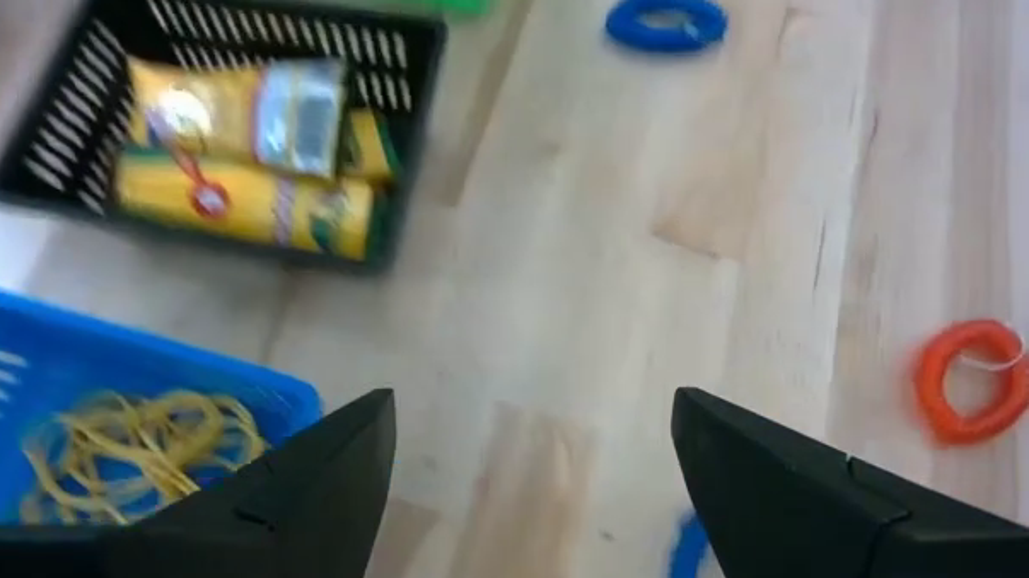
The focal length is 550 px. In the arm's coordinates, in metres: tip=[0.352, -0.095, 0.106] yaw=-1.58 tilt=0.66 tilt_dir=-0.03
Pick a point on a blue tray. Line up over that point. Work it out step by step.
Blue tray: at (29, 355)
Going straight down, the gripper lands at: (508, 449)
Error right in the image: about -0.196 m
Error up in the image: about 0.036 m
Image right, in the arm's axes = (cos(yaw), sin(yaw)) = (cos(-1.58), sin(-1.58)) = (-0.009, -1.000)
Image up, in the arm's axes = (-sin(yaw), cos(yaw)) = (1.000, -0.009)
Move = error right * image right + error up * image up = -0.196 * (-0.009, -1.000) + 0.036 * (1.000, -0.009) = (0.038, 0.196) m
Target = tip + move = (0.352, -0.095) + (0.038, 0.196) = (0.390, 0.101) m
Length of the move = sqrt(0.038^2 + 0.196^2) = 0.200 m
Lined up already (within 0.02 m)? 0.200 >= 0.02, so no
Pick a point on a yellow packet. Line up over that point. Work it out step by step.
Yellow packet: at (256, 116)
Going straight down, the gripper lands at: (508, 449)
Error right in the image: about -0.098 m
Error up in the image: about 0.120 m
Image right, in the arm's axes = (cos(yaw), sin(yaw)) = (cos(-1.58), sin(-1.58)) = (-0.009, -1.000)
Image up, in the arm's axes = (-sin(yaw), cos(yaw)) = (1.000, -0.009)
Move = error right * image right + error up * image up = -0.098 * (-0.009, -1.000) + 0.120 * (1.000, -0.009) = (0.121, 0.097) m
Target = tip + move = (0.352, -0.095) + (0.121, 0.097) = (0.473, 0.002) m
Length of the move = sqrt(0.121^2 + 0.097^2) = 0.155 m
Lined up already (within 0.02 m)? 0.155 >= 0.02, so no
